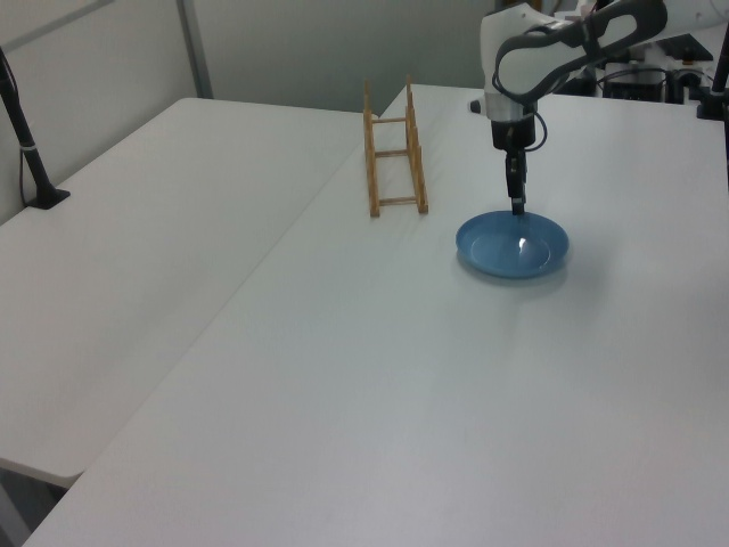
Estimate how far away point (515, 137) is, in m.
1.206
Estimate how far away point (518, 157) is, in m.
1.220
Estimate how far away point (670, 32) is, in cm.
93.9
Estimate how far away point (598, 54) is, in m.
0.974
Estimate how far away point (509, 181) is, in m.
1.219
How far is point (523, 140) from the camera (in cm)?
120.9
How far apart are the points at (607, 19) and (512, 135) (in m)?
0.287
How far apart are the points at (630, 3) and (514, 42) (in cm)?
17.3
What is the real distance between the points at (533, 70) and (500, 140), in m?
0.207
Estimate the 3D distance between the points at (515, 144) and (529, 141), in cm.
2.5
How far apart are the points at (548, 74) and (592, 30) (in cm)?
8.7
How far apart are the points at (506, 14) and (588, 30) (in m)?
0.188
